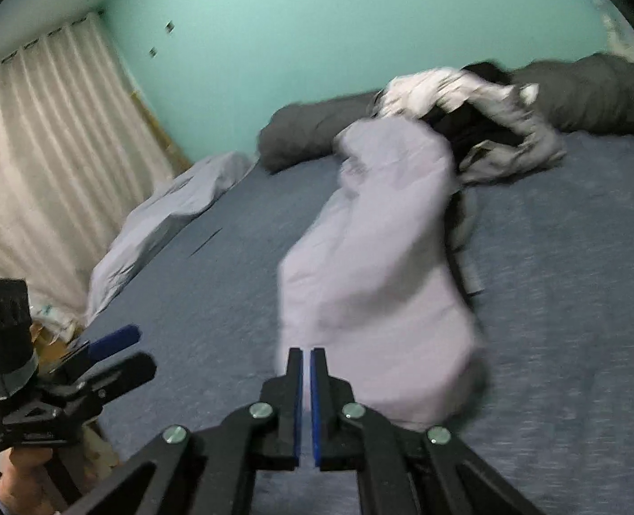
Between the spot at pixel (391, 86) and the spot at pixel (483, 410), the one lying at greater depth is the spot at pixel (391, 86).
The nearer to the camera, of the spot at pixel (143, 343) and the light grey sheet at pixel (171, 212), is the spot at pixel (143, 343).
The Euclidean distance from the light grey sheet at pixel (171, 212) to the spot at pixel (460, 424) measures 1.23 metres.
In camera coordinates, the spot at pixel (160, 129) has a depth of 1.65 metres.
The camera is separated from the spot at pixel (297, 97) by 1.21 metres.
